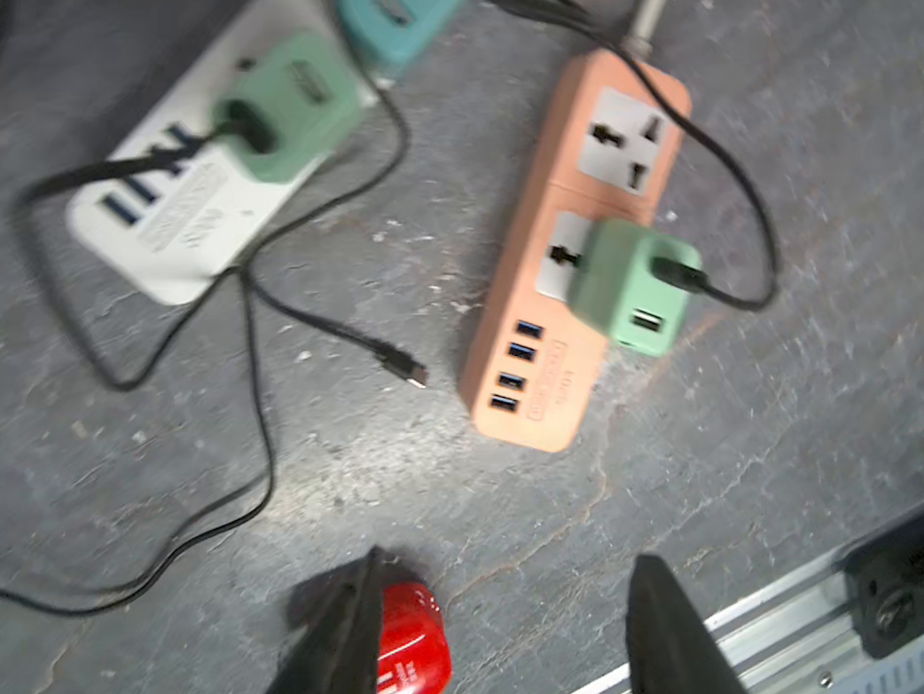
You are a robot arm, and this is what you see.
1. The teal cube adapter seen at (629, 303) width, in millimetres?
44mm
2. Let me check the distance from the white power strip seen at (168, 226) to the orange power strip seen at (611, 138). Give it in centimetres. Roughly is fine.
17cm
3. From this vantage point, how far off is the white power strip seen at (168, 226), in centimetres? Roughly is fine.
21cm
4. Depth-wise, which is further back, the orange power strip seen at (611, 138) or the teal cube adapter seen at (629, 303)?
the orange power strip
